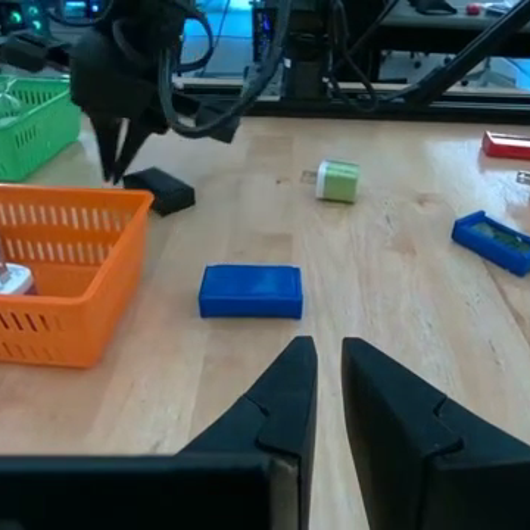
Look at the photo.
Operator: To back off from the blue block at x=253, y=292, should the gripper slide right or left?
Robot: right
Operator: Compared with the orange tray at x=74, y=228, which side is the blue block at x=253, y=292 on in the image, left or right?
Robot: right
